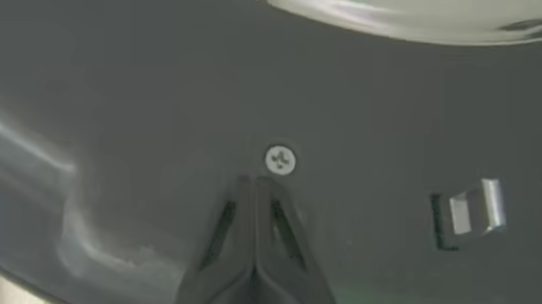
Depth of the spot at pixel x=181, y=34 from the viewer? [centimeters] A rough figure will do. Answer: roughly 12 cm
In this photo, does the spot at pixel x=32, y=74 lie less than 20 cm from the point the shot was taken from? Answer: yes
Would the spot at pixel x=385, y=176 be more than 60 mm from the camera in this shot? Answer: yes
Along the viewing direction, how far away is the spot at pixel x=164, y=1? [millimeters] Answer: roughly 117 mm
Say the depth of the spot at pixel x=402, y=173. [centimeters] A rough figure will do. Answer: roughly 12 cm
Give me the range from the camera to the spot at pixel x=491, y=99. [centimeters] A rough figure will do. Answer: roughly 13 cm
